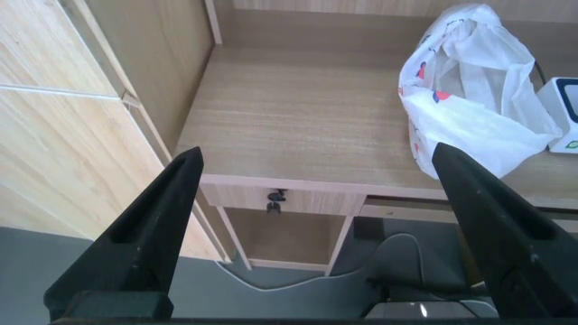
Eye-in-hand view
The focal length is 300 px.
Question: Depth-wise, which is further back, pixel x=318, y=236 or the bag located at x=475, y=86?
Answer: Pixel x=318, y=236

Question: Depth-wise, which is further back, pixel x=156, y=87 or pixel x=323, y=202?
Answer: Pixel x=323, y=202

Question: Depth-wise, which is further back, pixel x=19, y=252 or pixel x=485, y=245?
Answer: Pixel x=19, y=252

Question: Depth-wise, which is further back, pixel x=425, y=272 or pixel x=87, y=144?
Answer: Pixel x=425, y=272

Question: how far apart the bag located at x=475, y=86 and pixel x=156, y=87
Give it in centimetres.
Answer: 55.7 cm

